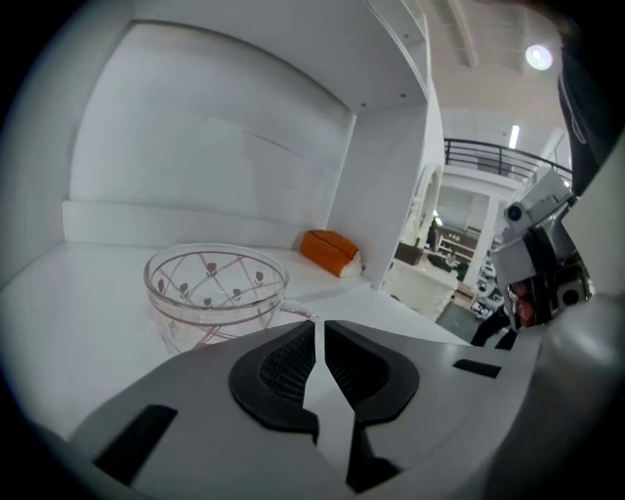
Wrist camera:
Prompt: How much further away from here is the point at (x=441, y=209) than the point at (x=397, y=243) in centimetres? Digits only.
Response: 239.5

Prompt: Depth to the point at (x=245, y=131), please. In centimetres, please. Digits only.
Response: 25.6

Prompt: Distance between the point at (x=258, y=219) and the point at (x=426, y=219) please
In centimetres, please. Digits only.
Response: 155.3

